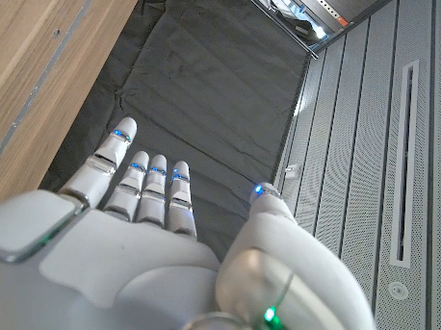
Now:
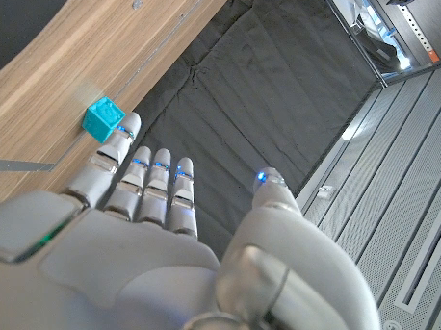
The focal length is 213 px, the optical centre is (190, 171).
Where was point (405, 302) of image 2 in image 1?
[399, 258]
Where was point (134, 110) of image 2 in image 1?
[54, 165]
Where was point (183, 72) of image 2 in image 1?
[107, 101]
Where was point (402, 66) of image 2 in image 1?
[320, 37]
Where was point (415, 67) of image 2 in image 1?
[330, 35]
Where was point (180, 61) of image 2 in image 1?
[99, 89]
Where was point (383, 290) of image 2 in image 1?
[375, 252]
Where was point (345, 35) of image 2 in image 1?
[266, 18]
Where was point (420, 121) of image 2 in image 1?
[351, 81]
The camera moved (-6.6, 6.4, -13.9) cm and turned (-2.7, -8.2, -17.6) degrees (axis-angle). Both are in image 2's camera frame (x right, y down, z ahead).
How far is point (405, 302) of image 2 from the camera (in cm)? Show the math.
In image 1: (399, 258)
Lens distortion: small, but non-square pixels can throw off triangulation
Estimated depth: about 108.9 cm
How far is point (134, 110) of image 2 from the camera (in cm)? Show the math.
In image 1: (54, 165)
Lens distortion: small
Without the rotation = (54, 165) rotated by (2.7, 8.2, 17.6) degrees = (101, 122)
Shift in x = 101 - 134 = -33 px
Pixels from centre = 101 - 190 = -89 px
Depth = (focal length * move right - pixels from centre * move ahead) / shift = (213 * (-6.6) - (-89) * (-13.9)) / (-33) = (-1405.8 - 1237.1) / (-33) = -2642.9 / (-33) = 80.1 cm
